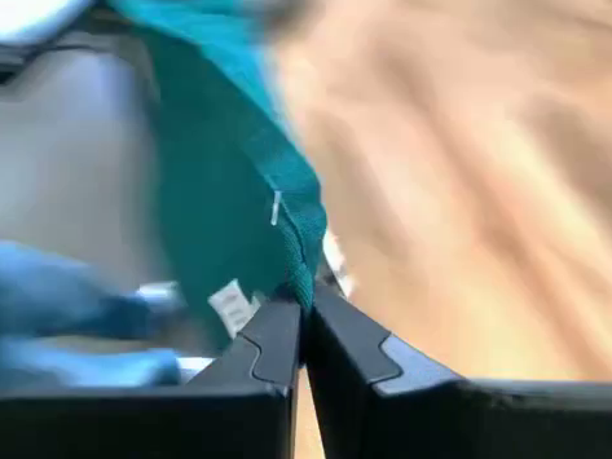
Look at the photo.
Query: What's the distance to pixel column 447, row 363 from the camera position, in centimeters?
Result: 42.3 centimeters
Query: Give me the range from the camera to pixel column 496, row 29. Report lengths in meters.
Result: 0.487 meters
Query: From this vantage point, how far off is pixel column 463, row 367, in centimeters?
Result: 41.8 centimeters
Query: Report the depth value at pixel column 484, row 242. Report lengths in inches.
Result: 17.3 inches
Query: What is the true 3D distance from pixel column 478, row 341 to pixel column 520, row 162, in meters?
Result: 0.186 meters
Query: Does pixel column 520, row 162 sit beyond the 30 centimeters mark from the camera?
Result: yep
